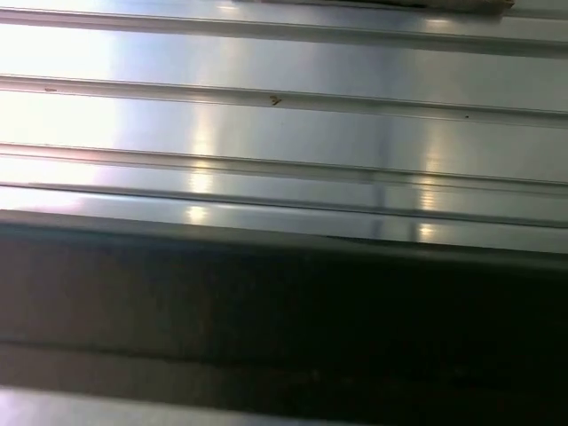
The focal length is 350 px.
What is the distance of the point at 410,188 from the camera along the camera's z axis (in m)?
0.212

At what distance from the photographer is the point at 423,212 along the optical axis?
21.1 cm

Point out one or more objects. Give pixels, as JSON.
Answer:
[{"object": "case wall", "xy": [284, 311]}]

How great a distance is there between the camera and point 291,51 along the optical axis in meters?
0.210

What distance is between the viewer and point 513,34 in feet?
0.669

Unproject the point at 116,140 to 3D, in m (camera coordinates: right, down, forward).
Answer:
(-0.102, -0.048, 0.215)

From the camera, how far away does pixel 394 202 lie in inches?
8.35

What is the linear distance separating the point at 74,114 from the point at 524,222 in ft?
0.924

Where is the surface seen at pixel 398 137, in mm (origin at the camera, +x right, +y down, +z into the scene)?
(69, -49, 210)

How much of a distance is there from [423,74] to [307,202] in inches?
4.04

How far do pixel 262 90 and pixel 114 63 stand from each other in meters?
0.092

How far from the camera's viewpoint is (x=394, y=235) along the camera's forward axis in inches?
8.35

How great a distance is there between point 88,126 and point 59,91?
0.028 metres

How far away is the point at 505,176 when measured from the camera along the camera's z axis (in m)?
0.208

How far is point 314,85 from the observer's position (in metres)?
0.210
